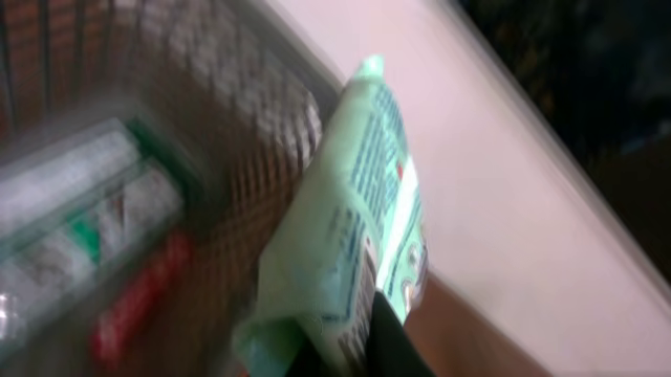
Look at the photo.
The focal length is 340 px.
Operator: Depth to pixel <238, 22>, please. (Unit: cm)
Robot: 35.7 cm
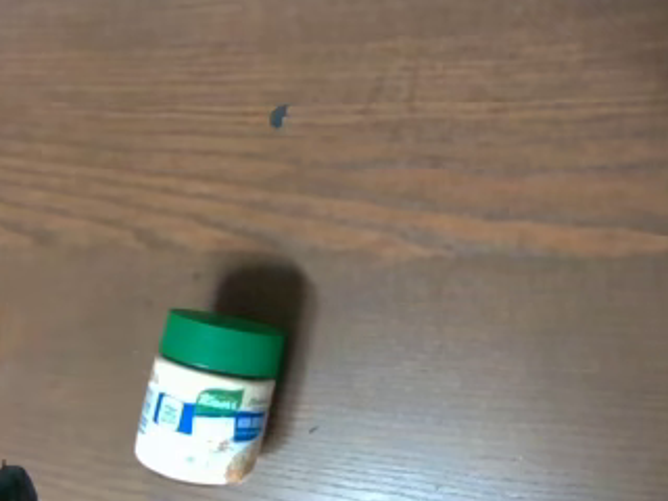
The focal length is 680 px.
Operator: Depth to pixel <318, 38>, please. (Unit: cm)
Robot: 42.0 cm
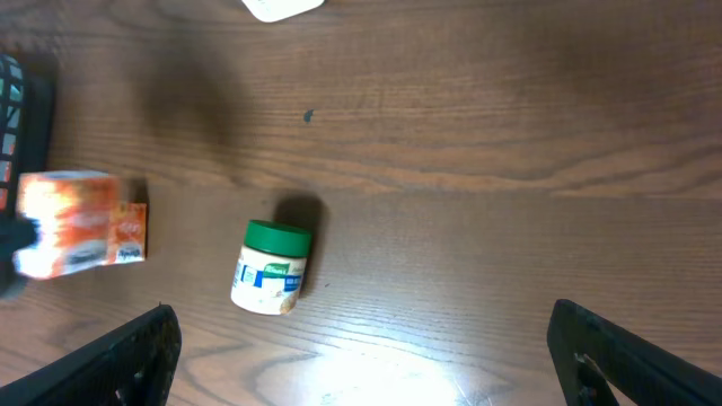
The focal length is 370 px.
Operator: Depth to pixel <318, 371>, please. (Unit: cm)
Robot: 39.3 cm
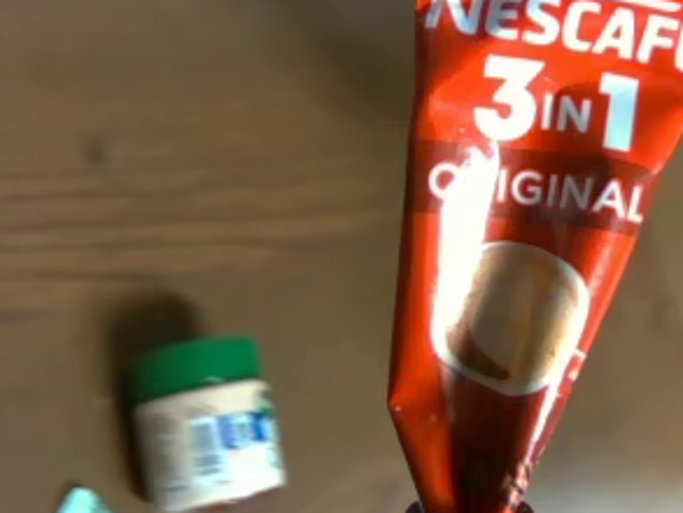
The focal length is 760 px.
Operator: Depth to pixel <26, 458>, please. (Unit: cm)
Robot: 38.9 cm
